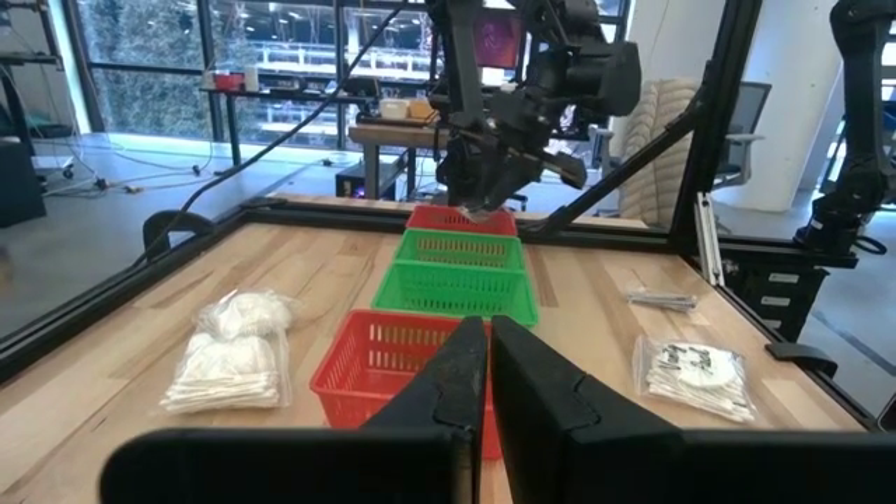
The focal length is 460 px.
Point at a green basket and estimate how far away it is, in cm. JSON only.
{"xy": [424, 287], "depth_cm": 51.3}
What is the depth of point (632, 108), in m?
0.505
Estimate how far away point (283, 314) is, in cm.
46.3
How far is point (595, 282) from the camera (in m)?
0.631
